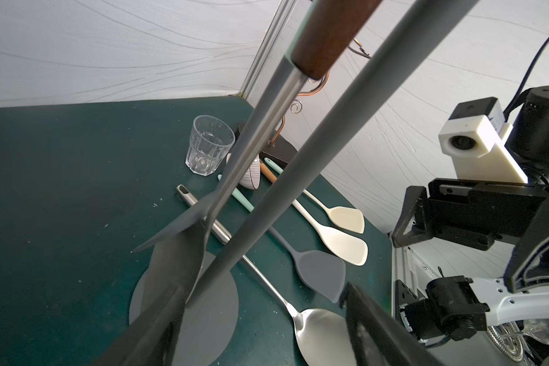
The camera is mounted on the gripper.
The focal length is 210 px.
Query: In 3D, how far are the fingertips from the brown wooden handle at (x=336, y=19)? A rough figure will do.
Result: 0.11 meters
Query: Estimate the distance between the fingertips and the mint-handled utensil at (x=320, y=267). A rough figure will do.
Result: 0.34 meters
